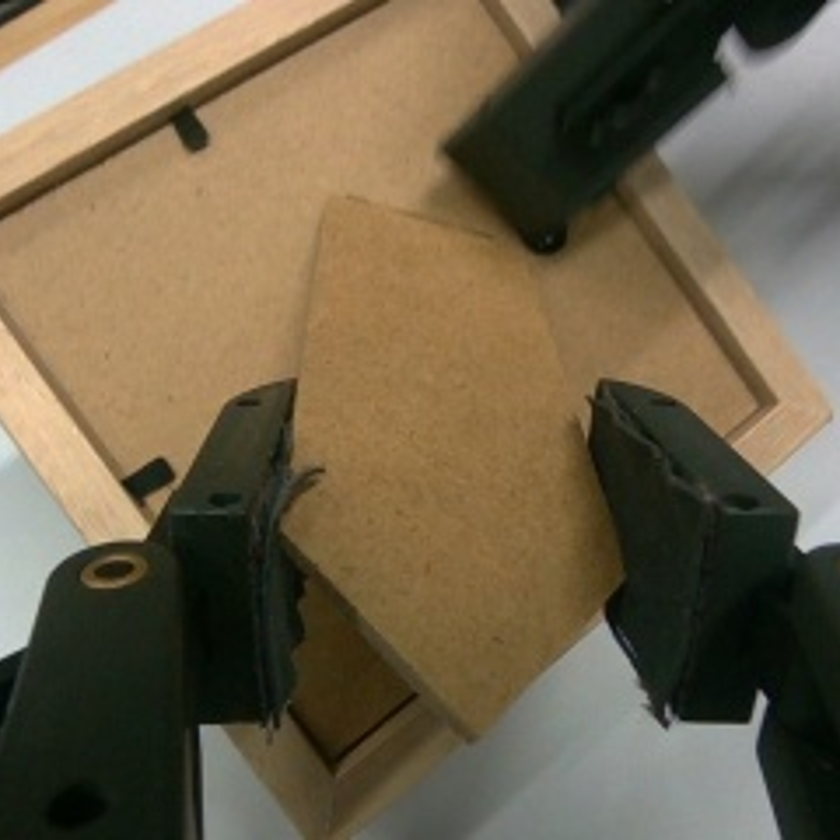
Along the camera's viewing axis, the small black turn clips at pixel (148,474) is 11 centimeters out.
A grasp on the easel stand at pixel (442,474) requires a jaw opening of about 4 centimeters.
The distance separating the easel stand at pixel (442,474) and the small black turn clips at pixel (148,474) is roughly 4 centimeters.
